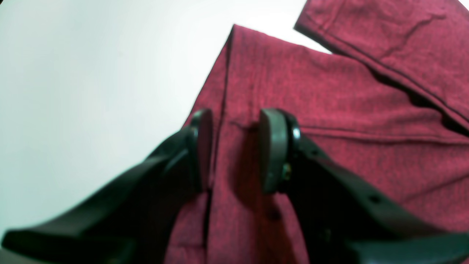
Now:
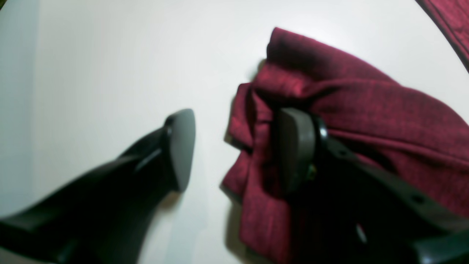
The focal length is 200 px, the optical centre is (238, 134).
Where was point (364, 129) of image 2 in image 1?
moved
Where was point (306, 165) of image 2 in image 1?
on the gripper
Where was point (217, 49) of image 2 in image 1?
hidden
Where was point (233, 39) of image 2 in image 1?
hidden
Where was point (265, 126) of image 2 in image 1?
moved
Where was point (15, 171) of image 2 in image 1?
out of view
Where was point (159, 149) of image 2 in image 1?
on the gripper
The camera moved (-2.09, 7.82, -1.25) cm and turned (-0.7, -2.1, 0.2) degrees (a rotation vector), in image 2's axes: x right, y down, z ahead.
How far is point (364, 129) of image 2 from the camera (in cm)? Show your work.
Match in image 1: it moved, so can't triangulate
Depth ≈ 10.7 cm
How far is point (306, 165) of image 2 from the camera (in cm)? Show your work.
Match in image 1: it moves with the camera, so can't triangulate
Depth ≈ 8.2 cm
